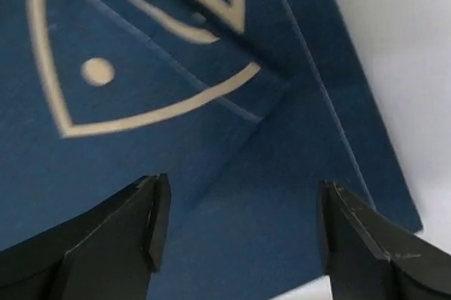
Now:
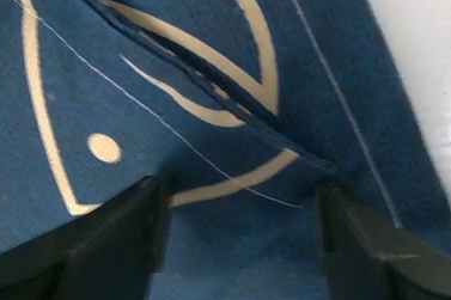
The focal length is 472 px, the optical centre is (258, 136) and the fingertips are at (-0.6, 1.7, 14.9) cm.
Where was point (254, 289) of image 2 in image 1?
[226, 192]
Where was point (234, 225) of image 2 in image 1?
[214, 128]
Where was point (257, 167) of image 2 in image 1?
[229, 78]
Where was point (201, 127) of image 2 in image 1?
[183, 44]
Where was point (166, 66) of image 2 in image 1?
out of view
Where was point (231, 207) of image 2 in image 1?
[211, 111]
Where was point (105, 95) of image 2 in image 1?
[103, 23]
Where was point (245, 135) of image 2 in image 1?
[219, 50]
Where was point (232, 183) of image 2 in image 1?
[209, 92]
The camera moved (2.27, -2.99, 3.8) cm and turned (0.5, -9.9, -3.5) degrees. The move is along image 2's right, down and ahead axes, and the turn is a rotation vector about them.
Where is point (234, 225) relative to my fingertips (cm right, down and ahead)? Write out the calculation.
In image 1: (214, 128)
Lens distortion: small
Corrected for the turn = (214, 128) rotated by (-0.5, 9.9, 3.5) degrees = (296, 132)
Parallax in y = 132 - 225 = -93 px
Pixels from centre = 132 - 136 = -4 px
Depth = (focal length * move down - pixels from centre * move ahead) / parallax = (472 * (-2.99) - (-4) * 3.8) / (-93) = (-1411.28 - (-15.2)) / (-93) = -1396.08 / (-93) = 15.0 cm
Right of the camera = (x - centre x) * depth / focal length = (234 - 258) * 15.0 / 472 = -0.8 cm
Down from the camera = (y - centre y) * depth / focal length = (225 - 136) * 15.0 / 472 = 2.8 cm
From the fingertips = (right, down, depth) - fingertips = (-0.8, 2.8, 15.0) - (-0.6, 1.7, 14.9) = (-0.2, 1.1, 0.1) cm
Between the fingers? yes
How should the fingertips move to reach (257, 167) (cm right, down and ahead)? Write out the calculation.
In image 1: (229, 78)
Lens distortion: small
Corrected for the turn = (229, 78) rotated by (-0.5, 9.9, 3.5) degrees = (314, 83)
Parallax in y = 83 - 167 = -84 px
Pixels from centre = 83 - 136 = -53 px
Depth = (focal length * move down - pixels from centre * move ahead) / parallax = (472 * (-2.99) - (-53) * 3.8) / (-84) = (-1411.28 - (-201.4)) / (-84) = -1209.88 / (-84) = 14.4 cm
Right of the camera = (x - centre x) * depth / focal length = (257 - 258) * 14.4 / 472 = 0.0 cm
Down from the camera = (y - centre y) * depth / focal length = (167 - 136) * 14.4 / 472 = 0.9 cm
From the fingertips = (right, down, depth) - fingertips = (0.0, 0.9, 14.4) - (-0.6, 1.7, 14.9) = (0.6, -0.8, -0.5) cm
Between the fingers? yes
